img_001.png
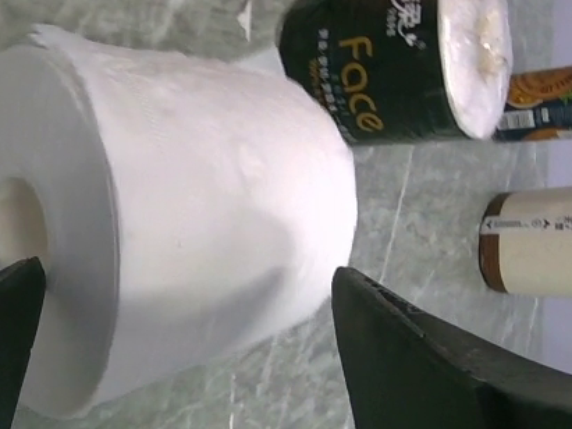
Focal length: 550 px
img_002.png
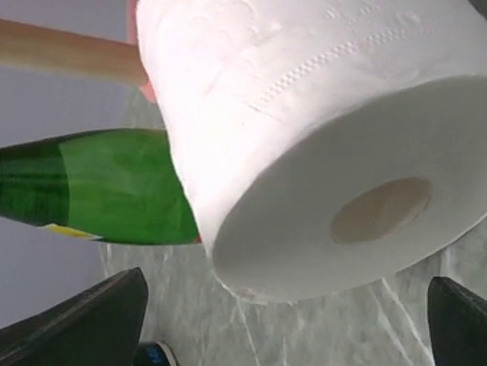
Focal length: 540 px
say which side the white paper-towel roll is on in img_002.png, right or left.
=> Right.
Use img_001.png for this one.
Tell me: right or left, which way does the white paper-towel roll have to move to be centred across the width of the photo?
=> Right.
